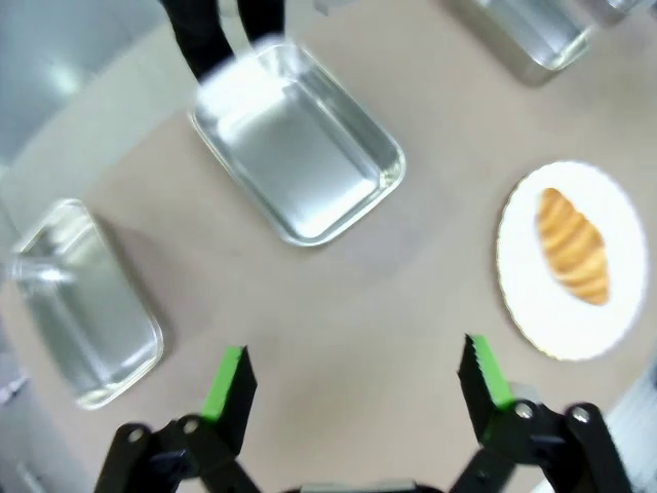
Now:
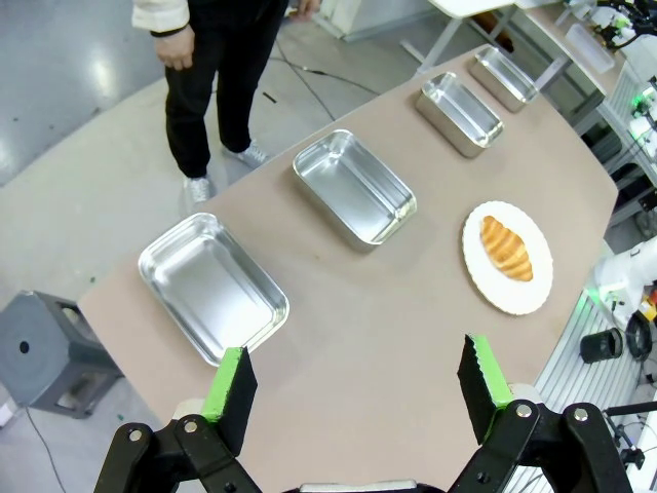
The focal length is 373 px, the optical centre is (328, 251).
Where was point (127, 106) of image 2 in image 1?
[162, 32]
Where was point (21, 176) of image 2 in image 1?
[56, 117]
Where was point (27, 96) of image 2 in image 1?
[62, 36]
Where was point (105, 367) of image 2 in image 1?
hidden
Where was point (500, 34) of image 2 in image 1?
out of view
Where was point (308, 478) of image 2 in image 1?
out of view
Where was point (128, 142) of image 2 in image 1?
[162, 69]
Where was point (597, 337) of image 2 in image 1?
out of view
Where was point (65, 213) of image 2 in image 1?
[97, 150]
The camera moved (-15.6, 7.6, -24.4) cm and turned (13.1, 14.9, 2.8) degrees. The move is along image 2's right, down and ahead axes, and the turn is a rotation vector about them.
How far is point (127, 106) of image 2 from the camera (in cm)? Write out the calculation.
Match in image 1: (162, 32)
Lens distortion: too large to triangulate
Depth ≈ 154.6 cm
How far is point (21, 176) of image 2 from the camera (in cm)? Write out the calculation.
Match in image 1: (56, 117)
Lens distortion: too large to triangulate
Depth ≈ 129.6 cm
